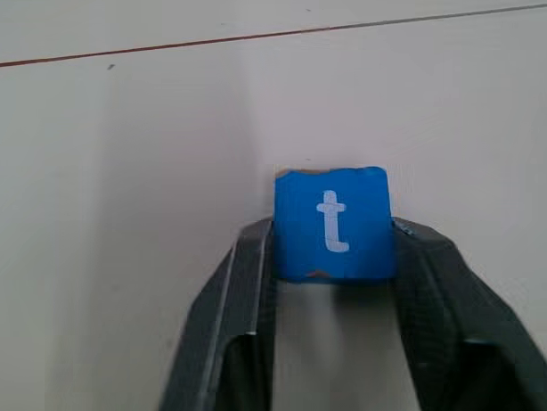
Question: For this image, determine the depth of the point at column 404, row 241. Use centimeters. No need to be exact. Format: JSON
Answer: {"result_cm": 8}

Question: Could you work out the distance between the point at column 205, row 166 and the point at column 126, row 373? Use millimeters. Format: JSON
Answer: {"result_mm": 65}

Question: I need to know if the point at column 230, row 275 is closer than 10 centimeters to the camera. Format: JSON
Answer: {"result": true}

